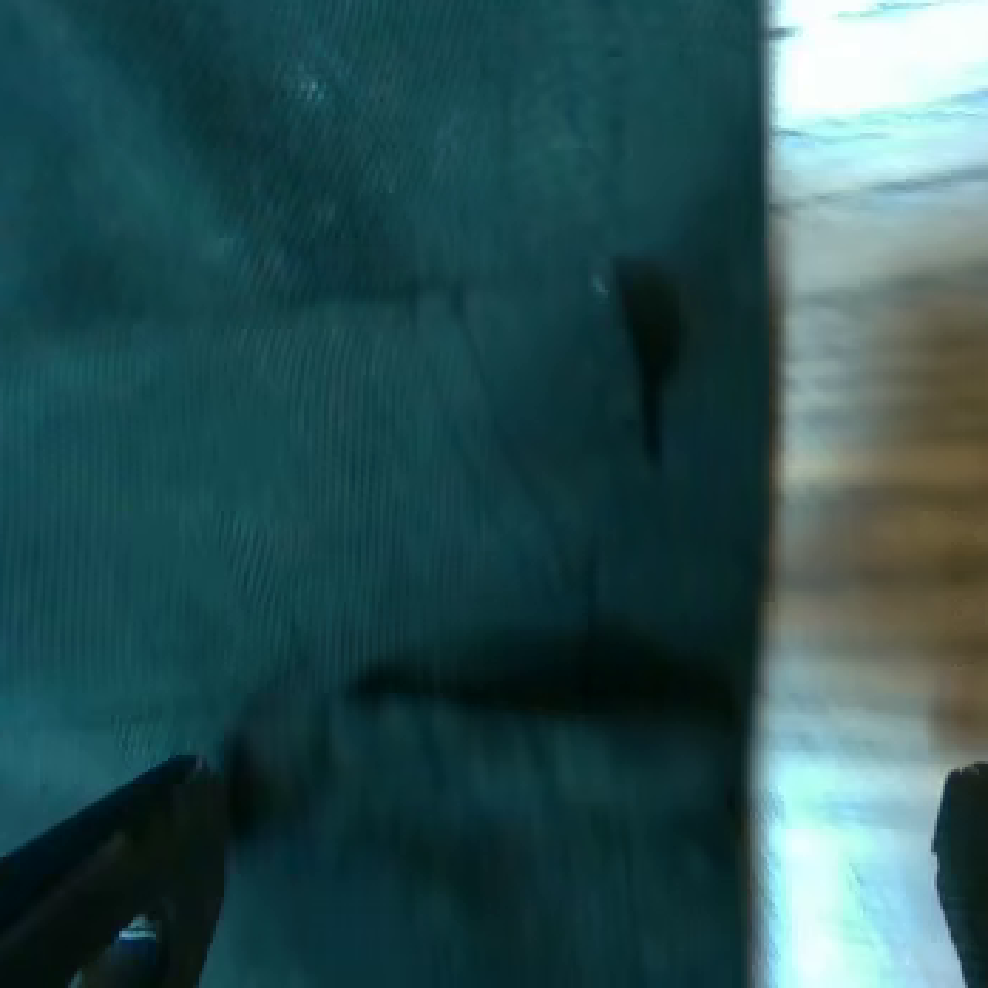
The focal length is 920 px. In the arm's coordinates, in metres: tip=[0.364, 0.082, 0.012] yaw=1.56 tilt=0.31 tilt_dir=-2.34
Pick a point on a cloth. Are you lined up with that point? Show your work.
Cloth: at (225, 322)
Going straight down, the gripper lands at: (610, 732)
Offset right in the image ~ -0.050 m
Offset up in the image ~ 0.047 m
Image right, in the arm's axes = (cos(yaw), sin(yaw)) = (cos(1.56), sin(1.56)) = (0.011, 1.000)
Image up, in the arm's axes = (-sin(yaw), cos(yaw)) = (-1.000, 0.011)
Move = offset right * image right + offset up * image up = -0.050 * (0.011, 1.000) + 0.047 * (-1.000, 0.011) = (-0.048, -0.049) m
New position = tip + move = (0.364, 0.082) + (-0.048, -0.049) = (0.316, 0.033) m
Distance to move = sqrt((-0.048)**2 + (-0.049)**2) = 0.069 m
Lined up (within 0.02 m)? 0.069 >= 0.02, so no
